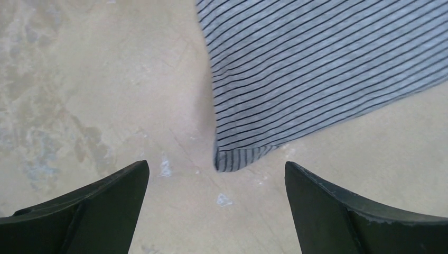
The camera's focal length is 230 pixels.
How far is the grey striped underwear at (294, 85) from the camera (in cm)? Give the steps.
Actual size ≈ 18.5 cm
Edges: (213, 85), (433, 85)
Size in the image = 433 - 213 = 220 px
Distance from the camera = focal length × actual size / size in the image = 230 × 18.5 / 220 = 19.3 cm
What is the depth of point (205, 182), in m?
0.24
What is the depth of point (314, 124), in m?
0.21
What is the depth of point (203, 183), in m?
0.24
